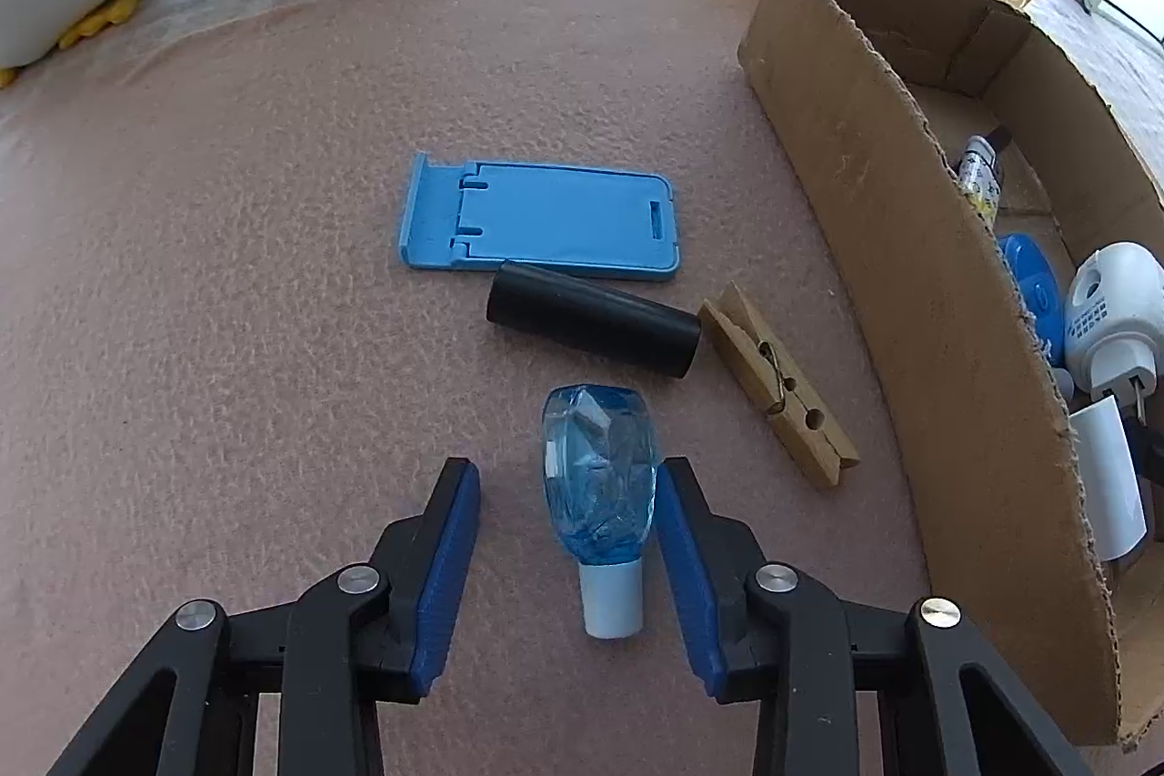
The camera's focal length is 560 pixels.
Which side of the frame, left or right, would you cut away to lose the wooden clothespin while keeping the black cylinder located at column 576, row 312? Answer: Right
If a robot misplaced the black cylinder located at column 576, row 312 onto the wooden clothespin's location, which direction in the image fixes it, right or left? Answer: Left
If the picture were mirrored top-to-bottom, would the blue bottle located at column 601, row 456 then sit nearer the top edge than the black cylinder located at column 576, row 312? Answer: Yes
